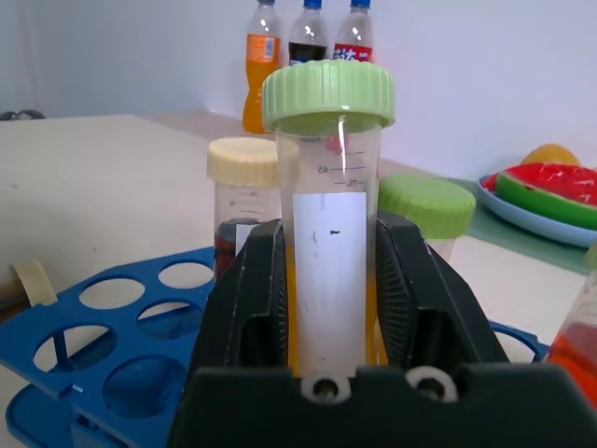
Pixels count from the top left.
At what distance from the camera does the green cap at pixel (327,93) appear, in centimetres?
The green cap at pixel (327,93) lies at roughly 8.0 centimeters from the camera.
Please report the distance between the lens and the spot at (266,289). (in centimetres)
The spot at (266,289) lies at roughly 7.1 centimeters from the camera.
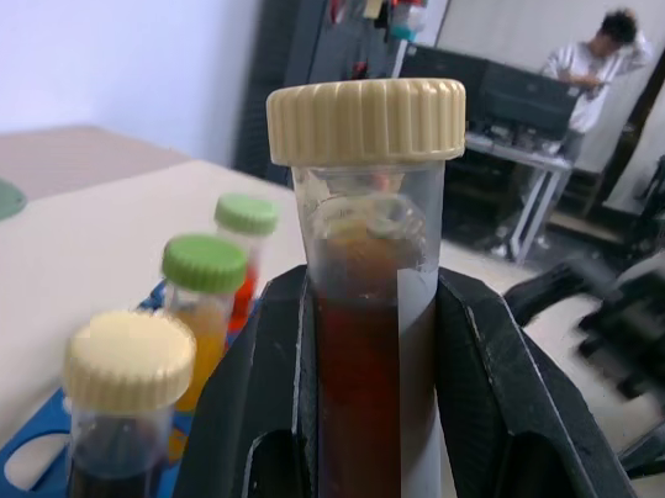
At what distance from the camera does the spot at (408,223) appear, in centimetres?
The spot at (408,223) lies at roughly 7.7 centimeters from the camera.
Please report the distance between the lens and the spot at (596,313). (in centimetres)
The spot at (596,313) lies at roughly 25.1 centimeters from the camera.
